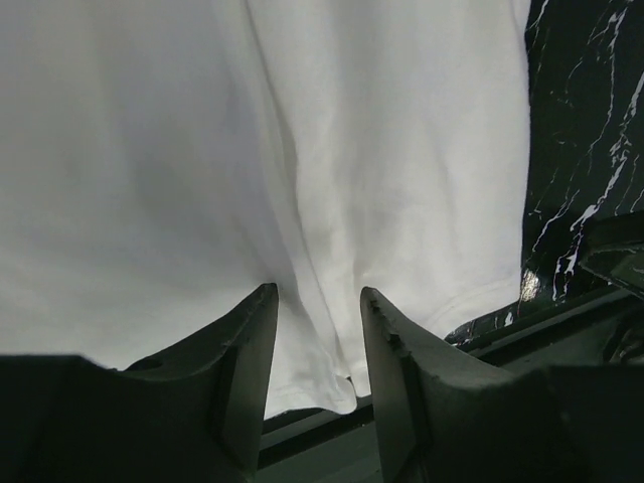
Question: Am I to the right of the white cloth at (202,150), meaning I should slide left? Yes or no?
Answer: Yes.

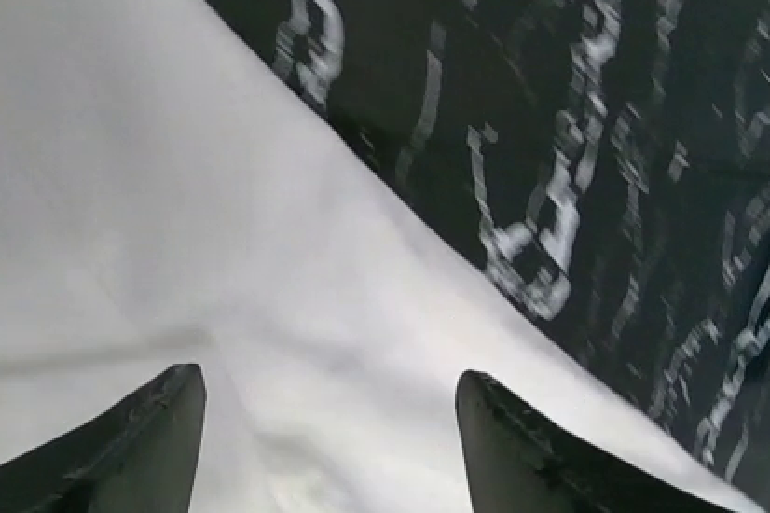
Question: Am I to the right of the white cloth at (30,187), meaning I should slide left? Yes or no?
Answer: Yes.

